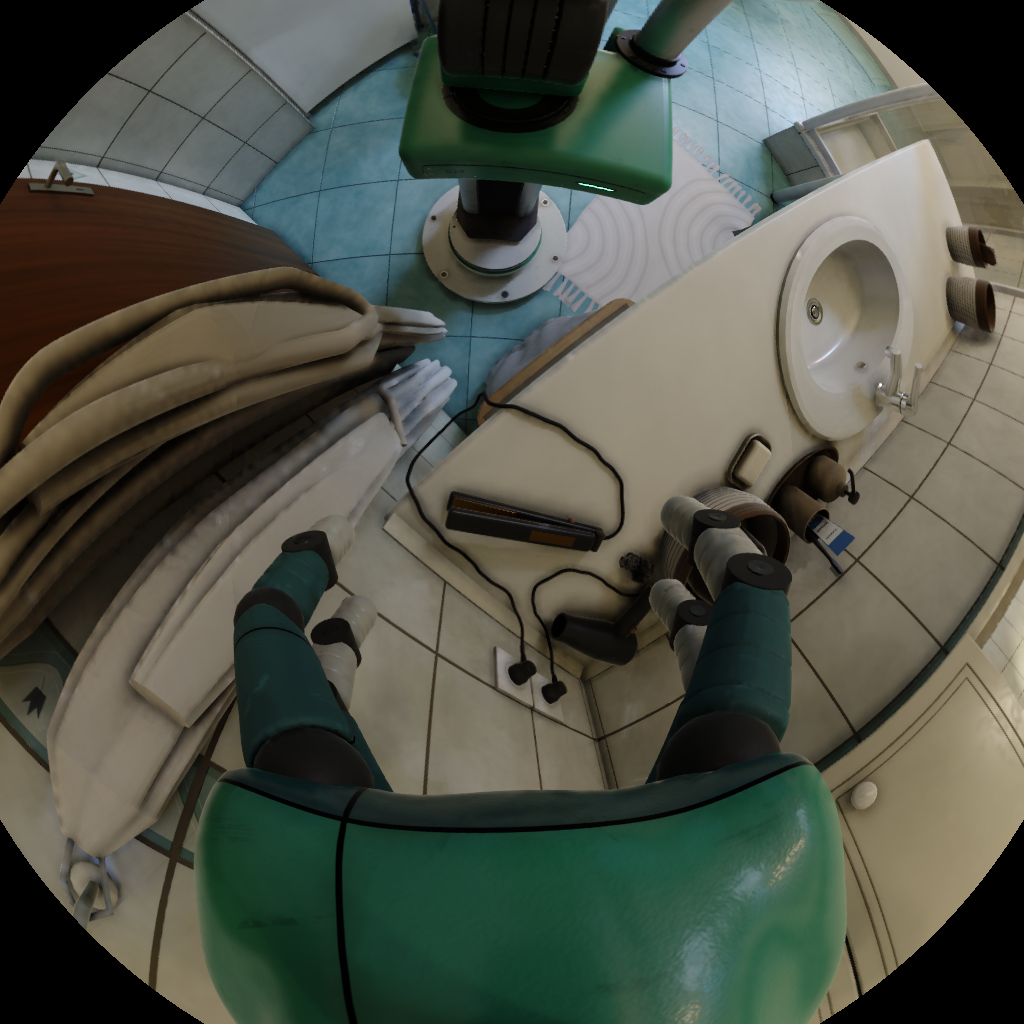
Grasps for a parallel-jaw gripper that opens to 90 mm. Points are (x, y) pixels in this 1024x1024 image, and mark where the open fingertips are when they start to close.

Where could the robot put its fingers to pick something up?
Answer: [[514, 543], [535, 502]]

